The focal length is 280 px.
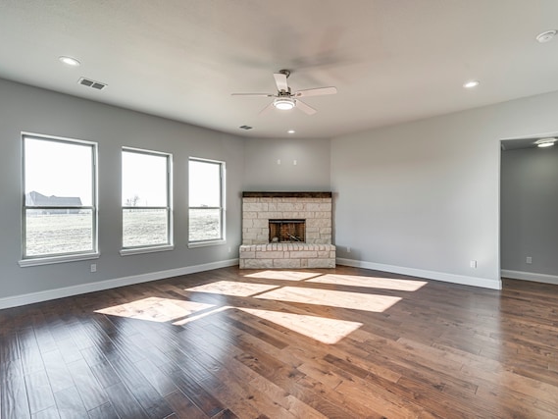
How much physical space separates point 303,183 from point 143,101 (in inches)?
145

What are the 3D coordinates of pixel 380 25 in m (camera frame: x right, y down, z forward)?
(0.91, -1.65, 2.48)

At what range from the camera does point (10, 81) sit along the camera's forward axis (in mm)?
3794

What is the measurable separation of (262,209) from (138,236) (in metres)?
2.63

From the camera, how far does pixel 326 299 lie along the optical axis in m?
3.97

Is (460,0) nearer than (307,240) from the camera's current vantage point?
Yes

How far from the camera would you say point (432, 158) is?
5084mm

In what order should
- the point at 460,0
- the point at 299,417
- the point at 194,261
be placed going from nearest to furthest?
1. the point at 299,417
2. the point at 460,0
3. the point at 194,261

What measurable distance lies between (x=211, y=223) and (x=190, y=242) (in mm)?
658

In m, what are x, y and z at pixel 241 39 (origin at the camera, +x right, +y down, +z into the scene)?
(-0.36, -1.65, 2.75)

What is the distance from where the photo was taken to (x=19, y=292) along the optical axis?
12.6 feet

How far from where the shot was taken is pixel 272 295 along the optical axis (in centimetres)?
420

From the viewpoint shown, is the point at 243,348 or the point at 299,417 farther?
the point at 243,348

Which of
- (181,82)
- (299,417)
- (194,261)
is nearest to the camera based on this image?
(299,417)

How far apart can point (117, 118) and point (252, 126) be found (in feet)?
7.73

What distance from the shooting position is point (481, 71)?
328 centimetres

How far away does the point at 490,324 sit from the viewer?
3.06 m

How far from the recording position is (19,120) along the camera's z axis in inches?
152

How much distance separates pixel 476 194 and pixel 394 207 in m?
1.42

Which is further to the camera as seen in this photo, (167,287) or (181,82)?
(167,287)

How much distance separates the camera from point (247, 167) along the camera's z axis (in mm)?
6700

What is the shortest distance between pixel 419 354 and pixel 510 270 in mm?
4214

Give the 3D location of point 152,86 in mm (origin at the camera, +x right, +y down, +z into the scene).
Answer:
(-1725, -1677, 3907)
